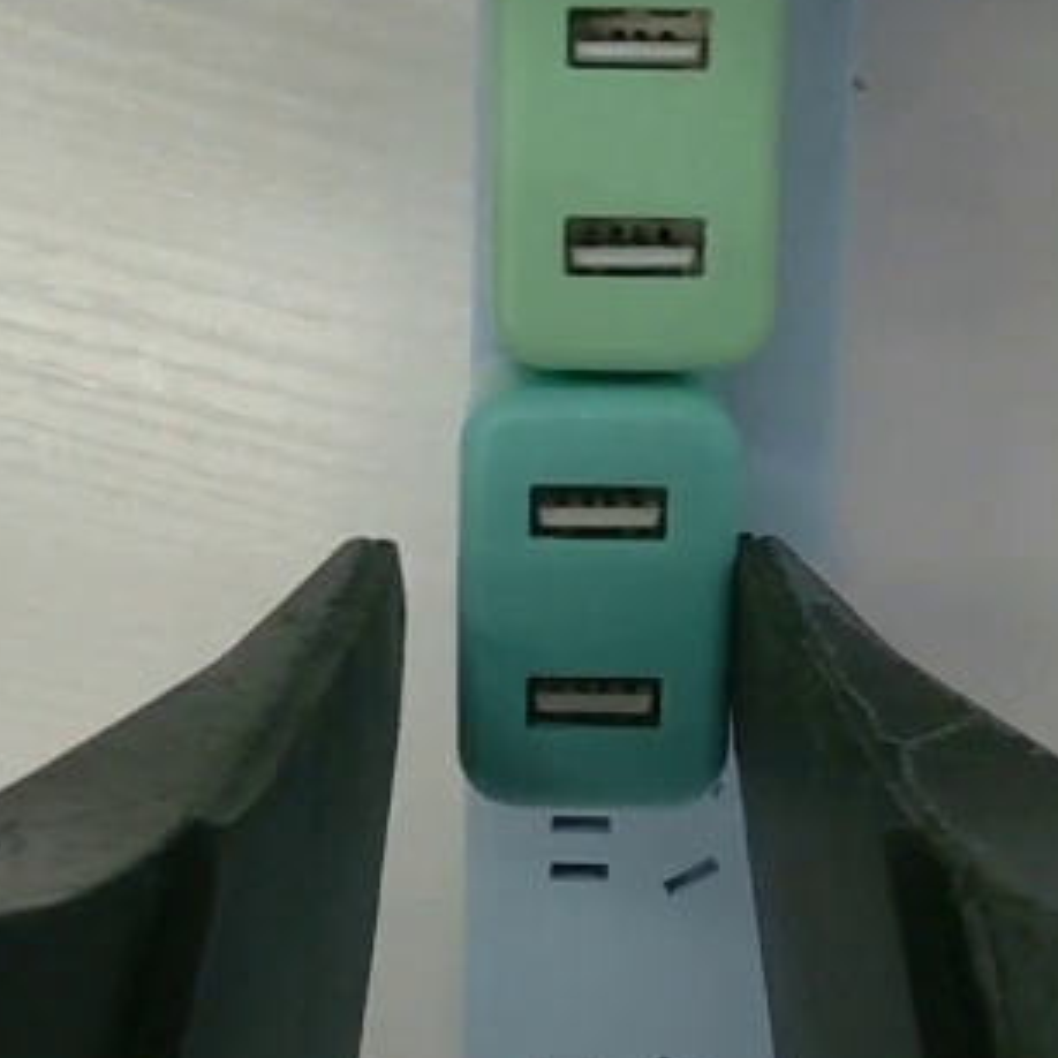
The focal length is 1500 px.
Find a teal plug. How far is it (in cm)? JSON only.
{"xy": [596, 458], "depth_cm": 13.5}
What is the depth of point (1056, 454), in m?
0.21
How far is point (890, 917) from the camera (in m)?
0.07
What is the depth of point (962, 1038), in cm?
5.8
